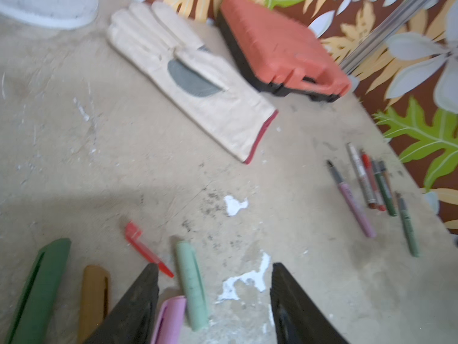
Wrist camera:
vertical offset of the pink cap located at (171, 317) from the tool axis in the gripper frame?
65 millimetres down
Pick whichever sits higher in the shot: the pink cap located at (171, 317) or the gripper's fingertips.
the gripper's fingertips
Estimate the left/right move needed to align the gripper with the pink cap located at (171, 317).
30 millimetres left
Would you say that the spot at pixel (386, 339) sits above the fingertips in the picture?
no
